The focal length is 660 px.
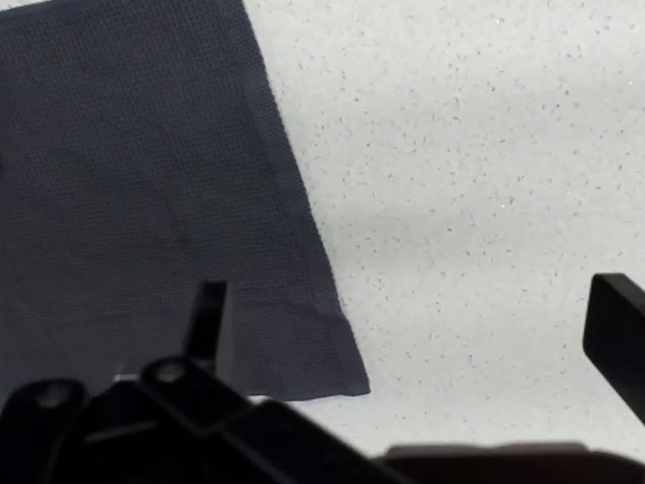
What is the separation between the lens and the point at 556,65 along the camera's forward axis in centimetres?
41.8

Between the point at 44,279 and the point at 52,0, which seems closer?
the point at 52,0

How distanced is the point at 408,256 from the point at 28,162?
295 mm

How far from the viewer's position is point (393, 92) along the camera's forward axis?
0.438m

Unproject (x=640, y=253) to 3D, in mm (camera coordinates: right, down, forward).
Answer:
(216, 8, 464)

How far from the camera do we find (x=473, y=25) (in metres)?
0.414

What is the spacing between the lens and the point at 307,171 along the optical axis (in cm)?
46.9

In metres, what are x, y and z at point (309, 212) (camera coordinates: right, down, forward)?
(-0.010, -0.022, 0.481)

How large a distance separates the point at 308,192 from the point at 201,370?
1.208 feet

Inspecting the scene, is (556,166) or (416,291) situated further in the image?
(416,291)

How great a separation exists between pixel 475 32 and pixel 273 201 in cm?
17.7

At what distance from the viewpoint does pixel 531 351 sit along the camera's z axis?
507 mm

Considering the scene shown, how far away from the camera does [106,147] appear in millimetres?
476

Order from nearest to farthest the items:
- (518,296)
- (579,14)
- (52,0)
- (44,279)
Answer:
1. (579,14)
2. (52,0)
3. (518,296)
4. (44,279)

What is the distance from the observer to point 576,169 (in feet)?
1.458

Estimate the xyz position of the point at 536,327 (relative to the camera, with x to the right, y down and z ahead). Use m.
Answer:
(0.157, 0.062, 0.498)

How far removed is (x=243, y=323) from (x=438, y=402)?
16.8 centimetres

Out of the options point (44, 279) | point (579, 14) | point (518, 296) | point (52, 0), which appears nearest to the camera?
point (579, 14)

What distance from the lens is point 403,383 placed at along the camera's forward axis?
1.754ft

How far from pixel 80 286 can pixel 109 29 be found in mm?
211

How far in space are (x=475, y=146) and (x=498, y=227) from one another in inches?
2.44

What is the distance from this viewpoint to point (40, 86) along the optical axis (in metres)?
0.462

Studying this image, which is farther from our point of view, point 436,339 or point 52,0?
point 436,339
